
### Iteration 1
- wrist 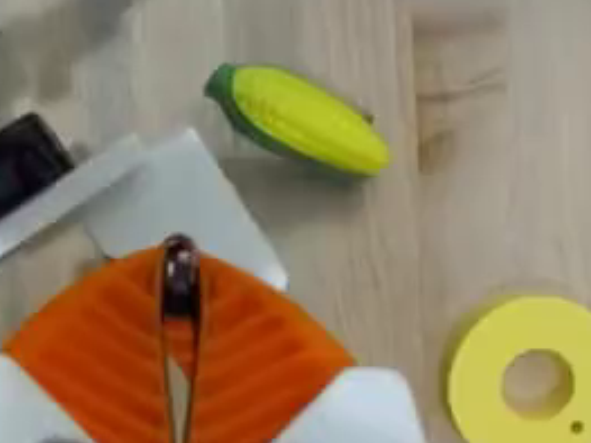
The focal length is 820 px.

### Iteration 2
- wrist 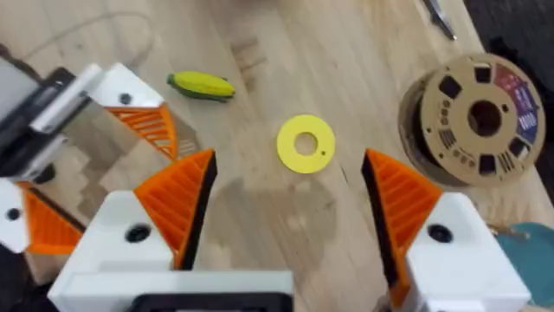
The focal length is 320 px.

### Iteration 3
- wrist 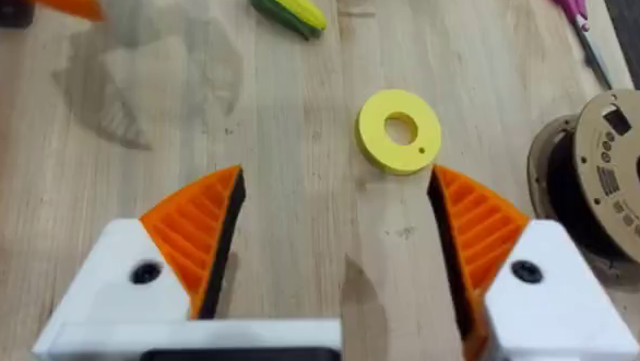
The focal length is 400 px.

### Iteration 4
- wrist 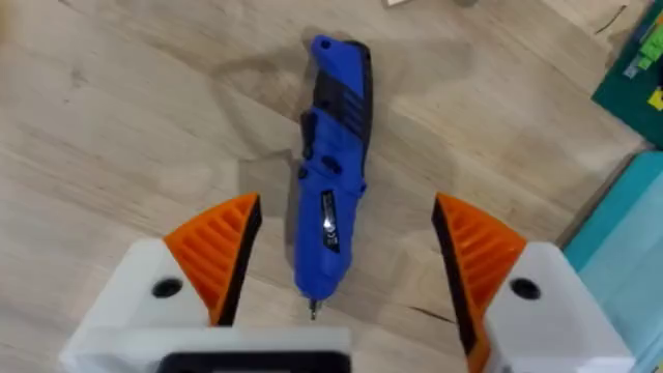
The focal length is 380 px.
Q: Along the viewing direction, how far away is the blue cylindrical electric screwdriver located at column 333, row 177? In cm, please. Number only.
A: 27.8
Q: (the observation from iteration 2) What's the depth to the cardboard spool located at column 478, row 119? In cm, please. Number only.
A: 48.2
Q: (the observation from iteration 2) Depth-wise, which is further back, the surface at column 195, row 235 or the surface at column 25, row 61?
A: surface at column 25, row 61
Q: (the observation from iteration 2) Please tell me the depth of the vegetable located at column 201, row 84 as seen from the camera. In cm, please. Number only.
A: 44.4
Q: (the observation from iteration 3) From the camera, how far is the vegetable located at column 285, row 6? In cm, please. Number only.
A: 39.6
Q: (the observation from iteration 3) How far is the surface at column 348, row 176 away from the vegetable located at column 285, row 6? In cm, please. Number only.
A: 18.2
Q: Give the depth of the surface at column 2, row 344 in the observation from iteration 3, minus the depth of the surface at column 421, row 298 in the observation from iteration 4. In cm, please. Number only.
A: -8.6
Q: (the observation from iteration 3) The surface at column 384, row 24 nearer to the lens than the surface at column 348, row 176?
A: No
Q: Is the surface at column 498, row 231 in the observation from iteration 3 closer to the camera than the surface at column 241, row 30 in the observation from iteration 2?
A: Yes
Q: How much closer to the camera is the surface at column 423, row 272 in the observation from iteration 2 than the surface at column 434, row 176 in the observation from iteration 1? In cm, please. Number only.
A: 29.8
